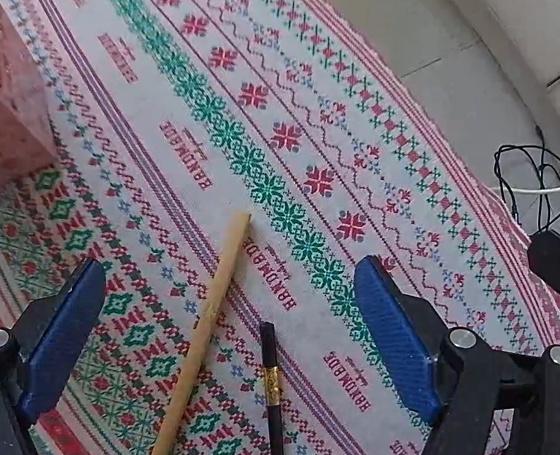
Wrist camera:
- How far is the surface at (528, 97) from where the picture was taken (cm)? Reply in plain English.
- Depth: 56.5 centimetres.
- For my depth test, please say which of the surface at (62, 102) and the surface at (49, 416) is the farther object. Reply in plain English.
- The surface at (62, 102) is the farther one.
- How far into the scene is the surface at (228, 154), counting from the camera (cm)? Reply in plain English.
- Its depth is about 18.8 centimetres.
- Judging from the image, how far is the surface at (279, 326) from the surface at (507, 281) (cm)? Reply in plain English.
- Somewhere around 14.9 centimetres.
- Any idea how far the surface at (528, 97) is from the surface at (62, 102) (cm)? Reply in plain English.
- About 72.4 centimetres, straight-line.
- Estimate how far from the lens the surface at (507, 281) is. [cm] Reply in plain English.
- Roughly 21.1 centimetres.
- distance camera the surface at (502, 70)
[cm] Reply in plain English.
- 59.6 centimetres.
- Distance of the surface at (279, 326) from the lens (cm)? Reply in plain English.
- That's 18.1 centimetres.
